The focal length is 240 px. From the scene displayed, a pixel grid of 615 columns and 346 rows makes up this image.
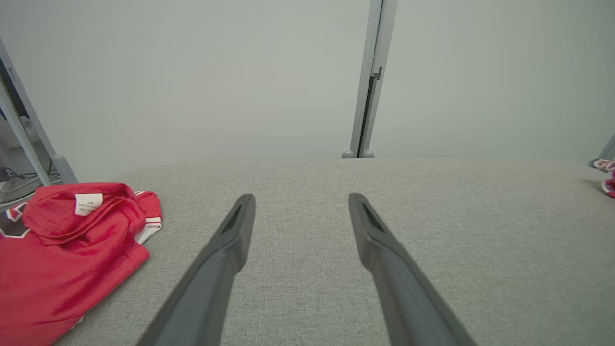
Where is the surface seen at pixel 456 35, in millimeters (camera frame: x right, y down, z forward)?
(421, -420, 648)

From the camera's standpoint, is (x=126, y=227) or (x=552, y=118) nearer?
(x=126, y=227)

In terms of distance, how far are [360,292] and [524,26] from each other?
0.905 meters

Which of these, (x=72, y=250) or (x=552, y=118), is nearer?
(x=72, y=250)

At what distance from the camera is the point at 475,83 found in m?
0.724

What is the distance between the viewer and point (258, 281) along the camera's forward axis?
0.749ft

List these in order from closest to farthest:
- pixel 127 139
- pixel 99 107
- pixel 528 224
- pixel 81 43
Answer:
pixel 528 224 < pixel 81 43 < pixel 99 107 < pixel 127 139

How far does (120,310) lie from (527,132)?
1.190 meters

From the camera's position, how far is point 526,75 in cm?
71.6

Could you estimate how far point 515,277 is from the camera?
23.6cm

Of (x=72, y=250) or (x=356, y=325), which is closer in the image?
(x=356, y=325)

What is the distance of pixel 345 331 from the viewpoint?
0.634 ft

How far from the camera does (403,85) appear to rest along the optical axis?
71.9 cm

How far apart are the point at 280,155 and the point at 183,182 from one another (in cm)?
43.4

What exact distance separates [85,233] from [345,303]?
28.0 cm

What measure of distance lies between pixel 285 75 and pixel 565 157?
1132 millimetres

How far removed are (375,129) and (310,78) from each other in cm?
27.5

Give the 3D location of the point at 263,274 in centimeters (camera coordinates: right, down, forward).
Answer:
(-4.4, 9.0, 23.5)

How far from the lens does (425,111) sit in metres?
0.765

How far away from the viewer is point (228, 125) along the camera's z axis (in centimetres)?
74.9

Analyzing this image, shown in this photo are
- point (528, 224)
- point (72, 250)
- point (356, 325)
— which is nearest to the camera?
point (356, 325)

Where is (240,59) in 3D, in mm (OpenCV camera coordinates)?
(-185, -347, 650)

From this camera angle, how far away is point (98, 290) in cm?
20.4
